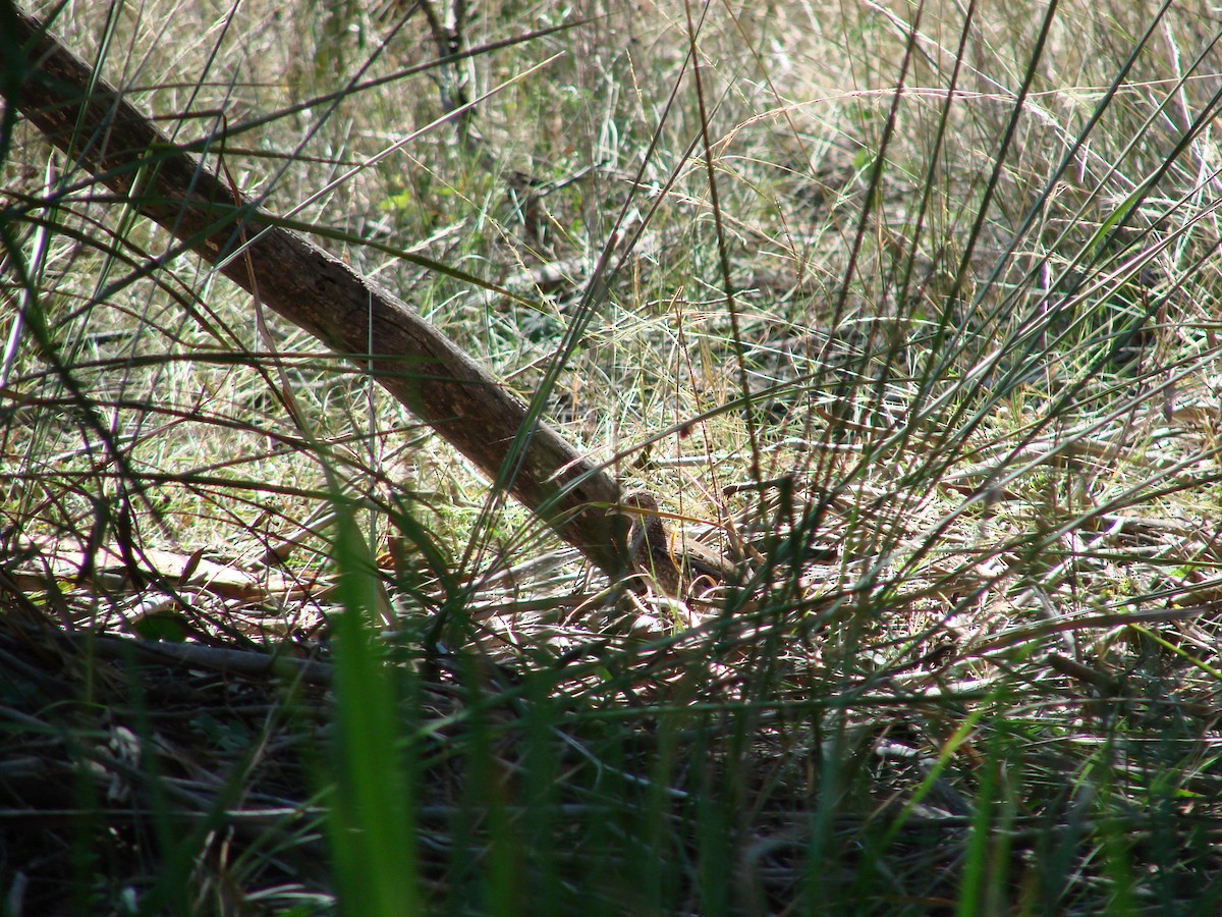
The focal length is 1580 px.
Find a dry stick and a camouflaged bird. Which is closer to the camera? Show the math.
Dry stick: at (317, 294), depth ≈ 181.0 cm
Camouflaged bird: at (668, 549), depth ≈ 200.5 cm
Depths: 181.0 < 200.5
Answer: dry stick
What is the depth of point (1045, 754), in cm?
152.0
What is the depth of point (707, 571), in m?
2.03
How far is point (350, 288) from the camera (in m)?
1.81
